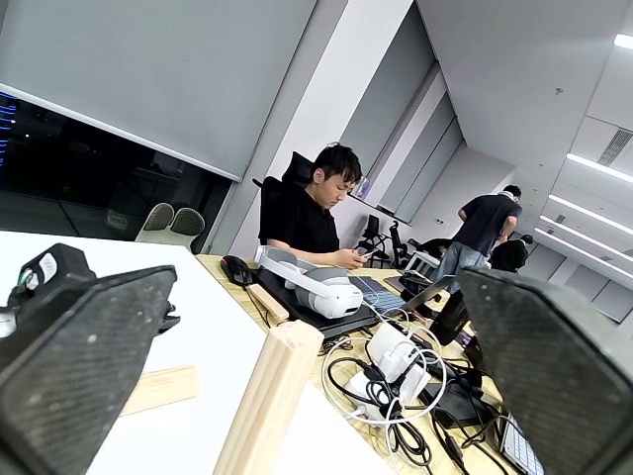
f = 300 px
Compare the surface at (52, 404) with the surface at (507, 333): which one is closer to the camera?
[a] the surface at (52, 404) [b] the surface at (507, 333)
a
Work out how far the surface at (156, 80) is from the camera's viewpoint.
[a] 411mm [b] 1280mm [c] 725mm [d] 233mm
b
Depth estimate for the surface at (251, 283), please.
[a] 699mm [b] 324mm
a
depth of the surface at (477, 288)
[a] 83mm [b] 338mm [c] 680mm [d] 168mm
a
Say which is more distant from the camera: the surface at (132, 126) or the surface at (202, 447).
[a] the surface at (132, 126) [b] the surface at (202, 447)
a
How far from the surface at (132, 126) is the surface at (477, 288)?
[a] 1105mm [b] 1597mm [c] 764mm [d] 2310mm
b
